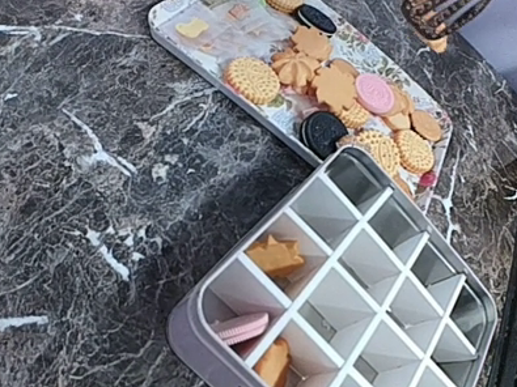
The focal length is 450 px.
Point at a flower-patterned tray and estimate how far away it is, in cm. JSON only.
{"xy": [282, 115], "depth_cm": 35.8}
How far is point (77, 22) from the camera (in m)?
0.30
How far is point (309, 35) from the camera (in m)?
0.40
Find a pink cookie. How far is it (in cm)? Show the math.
Position in the image: (374, 92)
Endpoints: (357, 77), (391, 111)
Size in the image = sqrt((391 - 357)^2 + (111 - 77)^2) = 48 px
Actual size ≈ 4.4 cm
Depth = focal length * actual size / size in the image = 450 * 4.4 / 48 = 41.3 cm
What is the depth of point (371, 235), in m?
0.29
